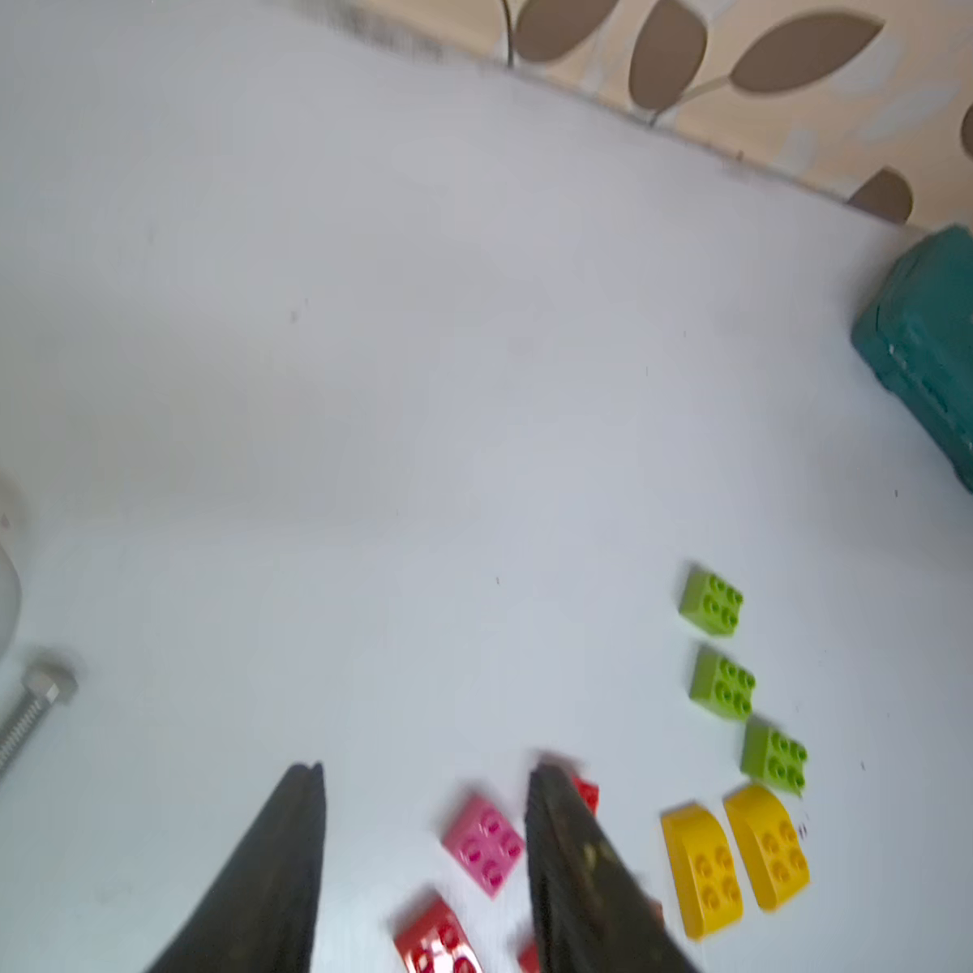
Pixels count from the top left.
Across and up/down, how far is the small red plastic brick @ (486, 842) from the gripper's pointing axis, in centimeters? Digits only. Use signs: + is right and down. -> (3.2, 20.2)
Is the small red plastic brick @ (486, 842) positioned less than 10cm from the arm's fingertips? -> No.
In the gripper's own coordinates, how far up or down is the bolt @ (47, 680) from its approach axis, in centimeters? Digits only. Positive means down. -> 9.5
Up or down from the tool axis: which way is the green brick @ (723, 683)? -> down
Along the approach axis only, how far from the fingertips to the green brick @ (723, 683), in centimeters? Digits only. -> 20.5
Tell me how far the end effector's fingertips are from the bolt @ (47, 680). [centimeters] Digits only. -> 22.8
